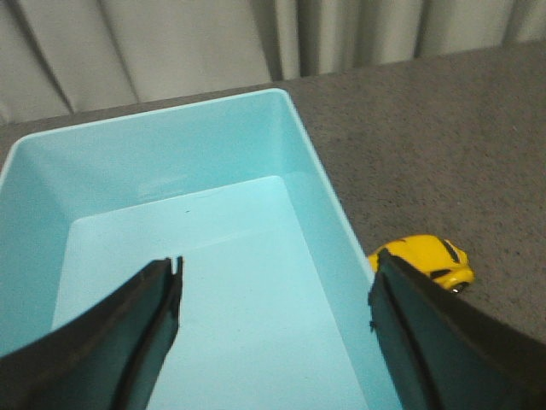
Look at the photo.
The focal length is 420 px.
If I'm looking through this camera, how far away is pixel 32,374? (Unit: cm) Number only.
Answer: 6.2
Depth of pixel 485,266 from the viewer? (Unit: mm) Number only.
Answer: 348
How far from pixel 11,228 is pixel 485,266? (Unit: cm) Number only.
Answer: 37.4
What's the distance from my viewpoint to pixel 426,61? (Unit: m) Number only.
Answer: 0.605
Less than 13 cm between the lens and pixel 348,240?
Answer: No
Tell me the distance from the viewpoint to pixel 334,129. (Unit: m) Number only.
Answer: 0.505
